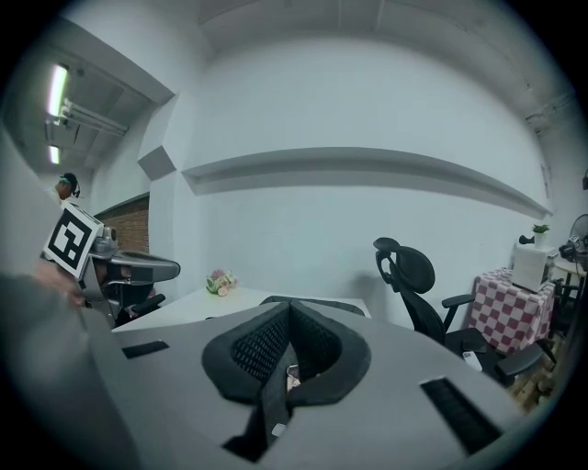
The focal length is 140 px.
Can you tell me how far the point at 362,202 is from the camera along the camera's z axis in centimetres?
71.9

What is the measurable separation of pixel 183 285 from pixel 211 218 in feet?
1.71

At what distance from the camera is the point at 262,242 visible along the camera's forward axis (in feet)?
2.72

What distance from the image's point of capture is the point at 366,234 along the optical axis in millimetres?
723

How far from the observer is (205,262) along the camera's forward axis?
91.0 centimetres

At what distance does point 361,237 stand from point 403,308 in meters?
0.57

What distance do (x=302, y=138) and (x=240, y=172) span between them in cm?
45.9

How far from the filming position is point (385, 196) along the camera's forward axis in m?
0.69

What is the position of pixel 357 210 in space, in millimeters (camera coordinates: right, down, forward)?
(360, -127, 726)

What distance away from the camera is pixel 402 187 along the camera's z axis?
26.36 inches

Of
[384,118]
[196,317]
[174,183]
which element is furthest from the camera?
[174,183]

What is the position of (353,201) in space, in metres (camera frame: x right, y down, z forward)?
(0.335, -0.178, 0.727)

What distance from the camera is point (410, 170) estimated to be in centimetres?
65.3

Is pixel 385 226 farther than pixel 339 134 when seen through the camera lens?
Yes

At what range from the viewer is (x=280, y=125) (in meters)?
0.63

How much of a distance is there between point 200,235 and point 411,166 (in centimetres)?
148.4

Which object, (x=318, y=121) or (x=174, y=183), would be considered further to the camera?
(x=174, y=183)

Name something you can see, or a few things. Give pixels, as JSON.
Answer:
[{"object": "backpack", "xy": [316, 302]}]
